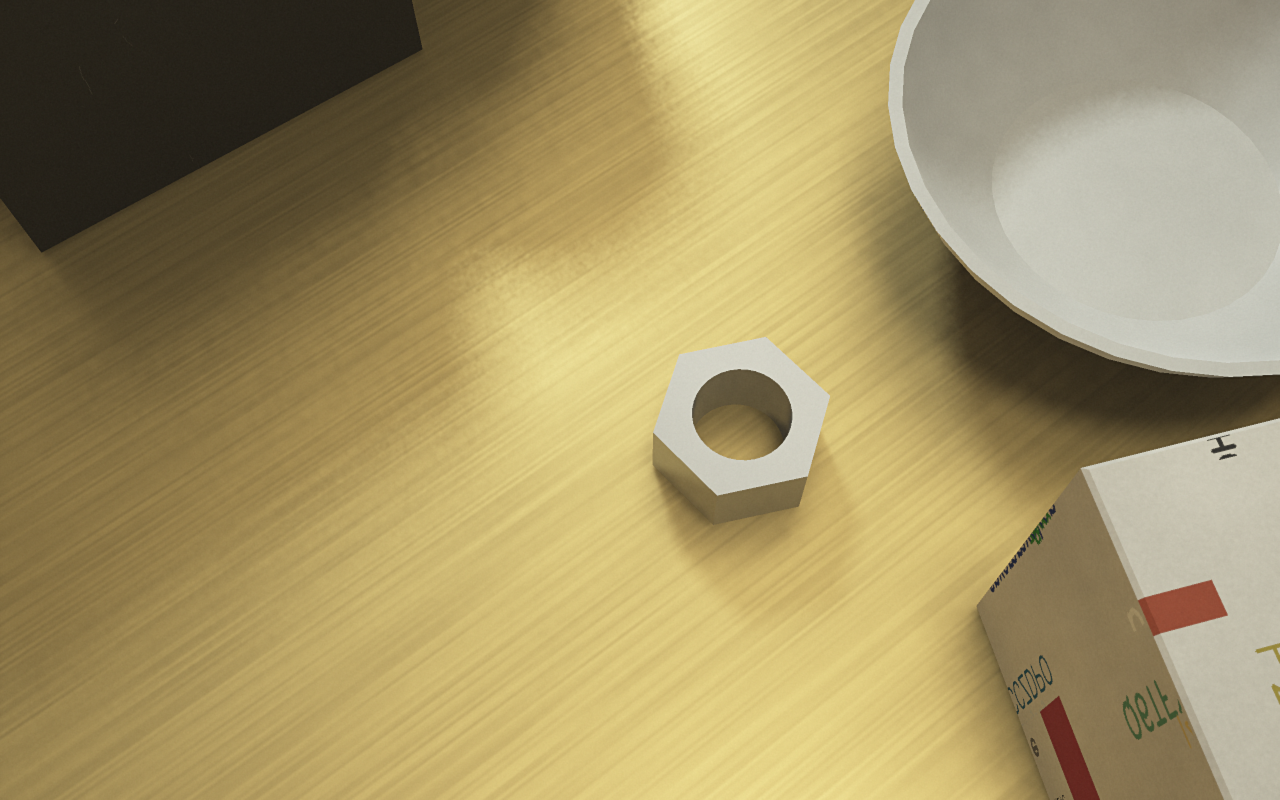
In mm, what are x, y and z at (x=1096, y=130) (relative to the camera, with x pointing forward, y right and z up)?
(321, 108, 64)

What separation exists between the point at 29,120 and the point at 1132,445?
24.0cm

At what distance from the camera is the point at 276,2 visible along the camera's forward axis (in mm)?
295

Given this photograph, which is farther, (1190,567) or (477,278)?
(477,278)

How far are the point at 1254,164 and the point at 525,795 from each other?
0.715 ft

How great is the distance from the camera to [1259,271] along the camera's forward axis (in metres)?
0.304

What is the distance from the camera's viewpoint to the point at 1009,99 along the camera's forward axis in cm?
32.2

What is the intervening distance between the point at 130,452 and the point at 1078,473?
0.194m

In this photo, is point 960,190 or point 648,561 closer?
point 648,561

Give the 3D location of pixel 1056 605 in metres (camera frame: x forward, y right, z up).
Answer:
(0.232, 0.071, -0.035)

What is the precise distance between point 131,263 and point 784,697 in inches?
6.90

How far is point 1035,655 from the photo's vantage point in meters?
0.248

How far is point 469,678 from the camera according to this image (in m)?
0.269

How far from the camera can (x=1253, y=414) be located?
29.4 centimetres

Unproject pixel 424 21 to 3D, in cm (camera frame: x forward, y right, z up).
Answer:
(34.0, -5.4, 9.5)

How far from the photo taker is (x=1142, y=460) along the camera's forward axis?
209mm

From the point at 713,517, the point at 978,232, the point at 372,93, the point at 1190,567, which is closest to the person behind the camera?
the point at 1190,567

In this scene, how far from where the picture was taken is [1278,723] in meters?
0.192

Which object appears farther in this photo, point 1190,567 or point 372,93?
point 372,93

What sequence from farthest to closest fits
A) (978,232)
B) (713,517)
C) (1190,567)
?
(978,232)
(713,517)
(1190,567)

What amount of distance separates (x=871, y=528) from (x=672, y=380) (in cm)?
5.2

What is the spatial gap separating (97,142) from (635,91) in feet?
0.405

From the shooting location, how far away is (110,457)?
0.290m
